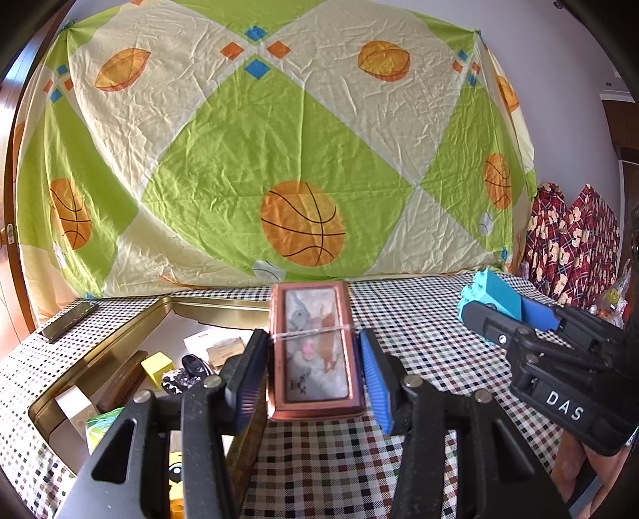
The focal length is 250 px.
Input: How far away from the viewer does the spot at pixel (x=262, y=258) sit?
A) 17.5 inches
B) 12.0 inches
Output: A) 17.5 inches
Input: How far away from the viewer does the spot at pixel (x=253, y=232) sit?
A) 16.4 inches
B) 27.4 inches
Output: A) 16.4 inches
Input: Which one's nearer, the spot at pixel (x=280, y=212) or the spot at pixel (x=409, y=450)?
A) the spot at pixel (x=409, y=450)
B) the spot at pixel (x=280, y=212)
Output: A) the spot at pixel (x=409, y=450)
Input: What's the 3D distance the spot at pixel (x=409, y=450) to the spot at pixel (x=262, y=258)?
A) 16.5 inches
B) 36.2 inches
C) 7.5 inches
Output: A) 16.5 inches
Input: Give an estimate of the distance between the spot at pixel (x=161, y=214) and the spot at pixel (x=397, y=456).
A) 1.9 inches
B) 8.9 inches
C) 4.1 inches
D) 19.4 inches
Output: D) 19.4 inches
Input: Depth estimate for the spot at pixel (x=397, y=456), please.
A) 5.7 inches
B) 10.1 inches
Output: A) 5.7 inches
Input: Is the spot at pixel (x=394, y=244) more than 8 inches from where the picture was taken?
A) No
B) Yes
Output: B) Yes
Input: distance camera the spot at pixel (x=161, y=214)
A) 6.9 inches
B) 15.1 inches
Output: B) 15.1 inches
